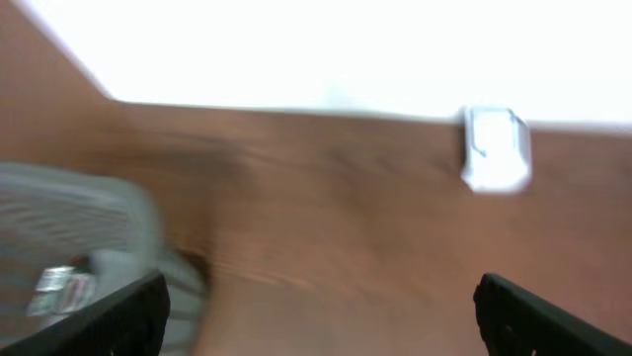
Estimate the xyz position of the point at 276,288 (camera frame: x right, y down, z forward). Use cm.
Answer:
(-6.8, 17.9, 52.3)

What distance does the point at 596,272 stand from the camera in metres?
0.50

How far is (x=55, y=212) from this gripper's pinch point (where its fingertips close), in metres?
0.42

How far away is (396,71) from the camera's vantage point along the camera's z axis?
53.9 centimetres

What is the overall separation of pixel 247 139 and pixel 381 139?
0.27 m

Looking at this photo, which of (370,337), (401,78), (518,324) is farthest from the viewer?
(401,78)

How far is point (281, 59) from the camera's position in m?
0.55

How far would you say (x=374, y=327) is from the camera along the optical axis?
48.8cm

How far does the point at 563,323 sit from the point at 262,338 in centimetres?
50.0

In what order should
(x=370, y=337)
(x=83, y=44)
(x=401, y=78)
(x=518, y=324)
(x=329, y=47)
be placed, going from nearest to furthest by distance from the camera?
1. (x=518, y=324)
2. (x=370, y=337)
3. (x=329, y=47)
4. (x=401, y=78)
5. (x=83, y=44)

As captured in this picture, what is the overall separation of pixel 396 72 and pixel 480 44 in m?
0.13

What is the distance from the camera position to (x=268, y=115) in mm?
675

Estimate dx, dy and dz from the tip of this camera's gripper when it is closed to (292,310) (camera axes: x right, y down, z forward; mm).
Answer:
(-40, 174, 411)

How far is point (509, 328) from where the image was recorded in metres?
0.07

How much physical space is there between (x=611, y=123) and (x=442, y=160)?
32.1 cm

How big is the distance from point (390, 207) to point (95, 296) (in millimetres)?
503

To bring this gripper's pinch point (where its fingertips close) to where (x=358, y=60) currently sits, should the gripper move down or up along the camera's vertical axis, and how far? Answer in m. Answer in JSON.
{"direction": "up", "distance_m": 0.228}

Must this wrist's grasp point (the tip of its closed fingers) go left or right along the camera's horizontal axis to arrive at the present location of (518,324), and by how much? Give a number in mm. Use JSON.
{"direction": "right", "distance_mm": 46}

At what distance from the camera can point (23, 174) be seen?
1.024 feet

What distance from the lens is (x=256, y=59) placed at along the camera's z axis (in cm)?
56.2

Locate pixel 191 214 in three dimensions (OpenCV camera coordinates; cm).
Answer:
(-23.5, 6.6, 59.0)

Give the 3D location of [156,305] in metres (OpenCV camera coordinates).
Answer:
(-0.047, 0.037, 0.092)

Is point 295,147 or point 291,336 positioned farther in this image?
point 295,147

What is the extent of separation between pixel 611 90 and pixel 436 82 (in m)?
0.28

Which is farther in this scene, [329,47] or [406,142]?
[406,142]

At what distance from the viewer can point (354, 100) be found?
61.8 centimetres
